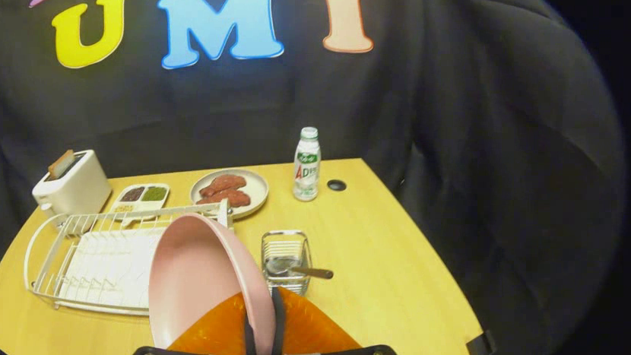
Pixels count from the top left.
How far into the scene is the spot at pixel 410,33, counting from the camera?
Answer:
26 inches.
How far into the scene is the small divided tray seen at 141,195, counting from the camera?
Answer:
22 inches.
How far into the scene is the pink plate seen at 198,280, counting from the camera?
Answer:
7 inches.
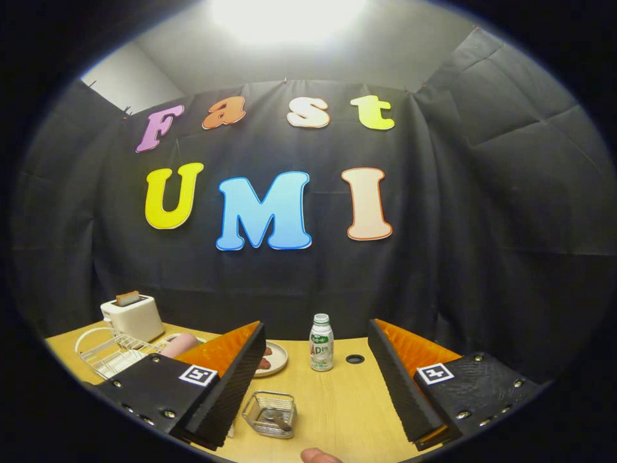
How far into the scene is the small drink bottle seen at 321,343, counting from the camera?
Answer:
17 inches.
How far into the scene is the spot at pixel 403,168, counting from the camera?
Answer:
29 inches.
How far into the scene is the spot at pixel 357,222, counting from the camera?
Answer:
28 inches.
